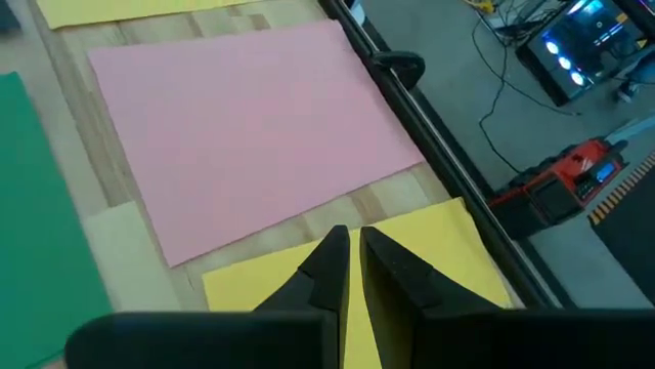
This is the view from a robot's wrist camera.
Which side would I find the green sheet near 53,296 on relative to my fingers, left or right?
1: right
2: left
2

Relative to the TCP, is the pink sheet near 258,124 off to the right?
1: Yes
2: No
2

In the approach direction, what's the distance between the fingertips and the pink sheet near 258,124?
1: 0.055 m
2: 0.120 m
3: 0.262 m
3

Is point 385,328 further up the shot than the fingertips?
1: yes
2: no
2

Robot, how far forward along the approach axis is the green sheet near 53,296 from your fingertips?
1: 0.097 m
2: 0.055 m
1

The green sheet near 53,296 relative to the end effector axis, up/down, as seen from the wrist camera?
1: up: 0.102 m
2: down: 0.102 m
2

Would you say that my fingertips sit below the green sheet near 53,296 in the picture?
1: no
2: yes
1

